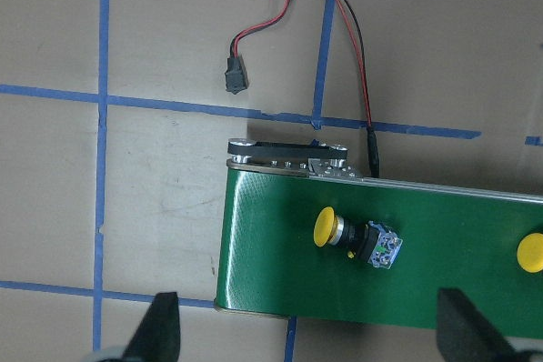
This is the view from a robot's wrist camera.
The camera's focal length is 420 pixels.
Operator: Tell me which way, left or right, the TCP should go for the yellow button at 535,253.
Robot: Right
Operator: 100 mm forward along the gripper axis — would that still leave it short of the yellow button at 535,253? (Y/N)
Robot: Y
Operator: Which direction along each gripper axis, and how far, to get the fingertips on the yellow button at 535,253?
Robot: Right by 242 mm, down by 73 mm, forward by 244 mm
